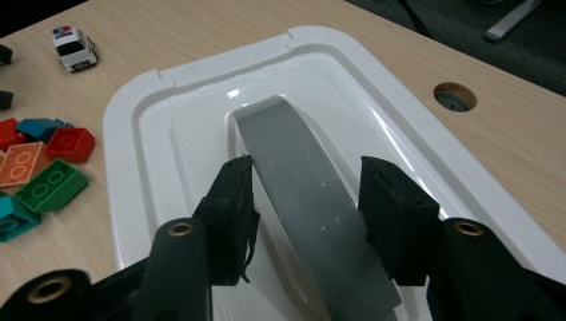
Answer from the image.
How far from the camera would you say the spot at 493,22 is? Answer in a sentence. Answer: From the viewpoint of this photo, the spot at 493,22 is 1468 millimeters away.
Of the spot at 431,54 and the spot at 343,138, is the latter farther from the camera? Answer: no
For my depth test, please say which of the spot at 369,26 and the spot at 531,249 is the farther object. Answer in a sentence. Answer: In terms of distance to the camera, between the spot at 369,26 and the spot at 531,249 the larger belongs to the spot at 369,26.
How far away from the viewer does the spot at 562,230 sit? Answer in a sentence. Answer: The camera's distance to the spot at 562,230 comes out to 260 millimeters.
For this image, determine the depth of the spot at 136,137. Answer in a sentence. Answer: As far as I can tell, the spot at 136,137 is 314 millimeters from the camera.
